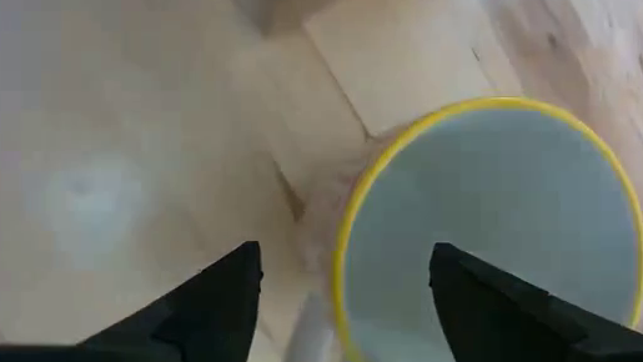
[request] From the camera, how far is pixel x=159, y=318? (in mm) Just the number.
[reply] 63
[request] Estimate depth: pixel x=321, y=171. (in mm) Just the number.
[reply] 184
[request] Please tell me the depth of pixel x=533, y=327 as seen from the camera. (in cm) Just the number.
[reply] 6
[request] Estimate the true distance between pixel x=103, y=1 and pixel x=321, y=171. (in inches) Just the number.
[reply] 4
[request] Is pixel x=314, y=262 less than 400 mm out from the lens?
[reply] yep
